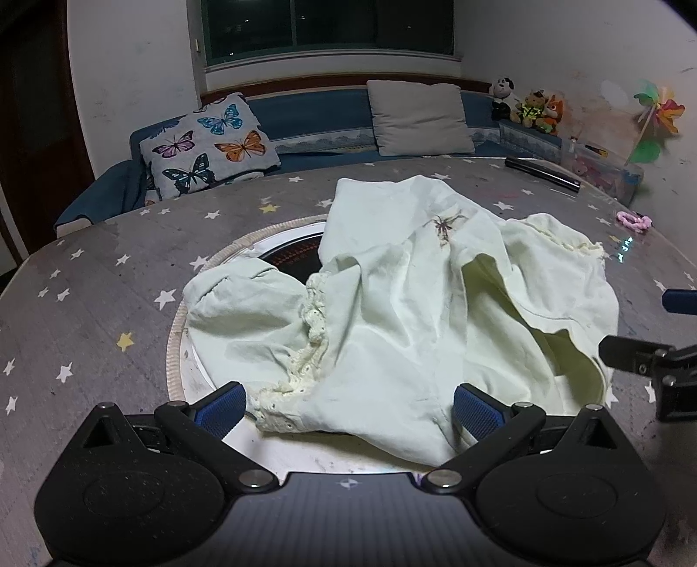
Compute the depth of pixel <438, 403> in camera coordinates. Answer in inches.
6.4
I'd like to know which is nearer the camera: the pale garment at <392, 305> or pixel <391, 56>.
pale garment at <392, 305>
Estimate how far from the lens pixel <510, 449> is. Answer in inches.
2.7
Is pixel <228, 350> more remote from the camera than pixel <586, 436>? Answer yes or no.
Yes.
